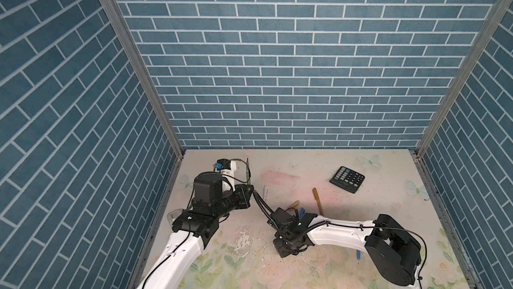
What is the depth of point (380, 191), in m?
1.100
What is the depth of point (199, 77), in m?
0.974
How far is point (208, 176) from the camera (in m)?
0.606
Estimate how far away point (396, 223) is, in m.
0.546
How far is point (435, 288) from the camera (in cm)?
83.9
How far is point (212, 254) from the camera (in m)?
0.907
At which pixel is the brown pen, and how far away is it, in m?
(315, 194), 1.072 m
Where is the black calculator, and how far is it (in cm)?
(349, 180), 110.2 cm
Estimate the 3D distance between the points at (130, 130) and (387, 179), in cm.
105.0
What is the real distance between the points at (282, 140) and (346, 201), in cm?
42.2
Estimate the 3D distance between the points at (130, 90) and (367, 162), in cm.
101.6
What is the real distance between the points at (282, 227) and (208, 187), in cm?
25.2
